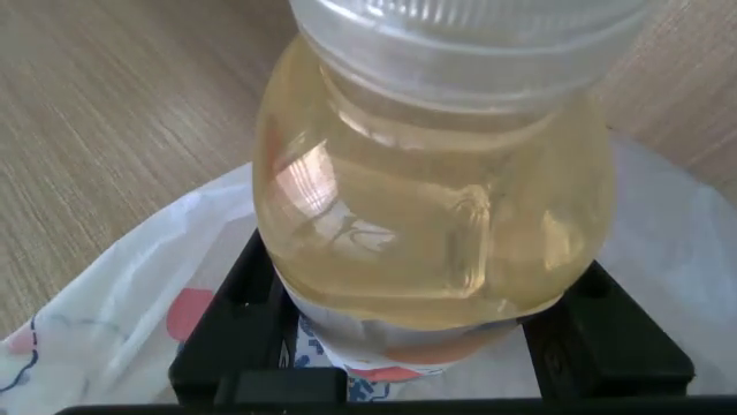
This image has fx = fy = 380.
<question>Depth estimate for the point at <142, 354>, please.
Options: 3.6 inches | 6.0 inches</question>
<answer>6.0 inches</answer>
<question>Could you work out the distance between the point at <70, 187> and the point at <142, 354>?
Options: 10.1 inches | 6.4 inches | 15.9 inches | 4.1 inches</question>
<answer>4.1 inches</answer>
<question>What distance is there between the point at <229, 39> and the point at <124, 98>?
Options: 3.2 inches | 1.7 inches | 10.9 inches | 5.9 inches</question>
<answer>3.2 inches</answer>
<question>Would you say the point at <147, 208> is behind the point at <124, 98>, depth-wise, from the camera's view?
Options: Yes | No</question>
<answer>No</answer>
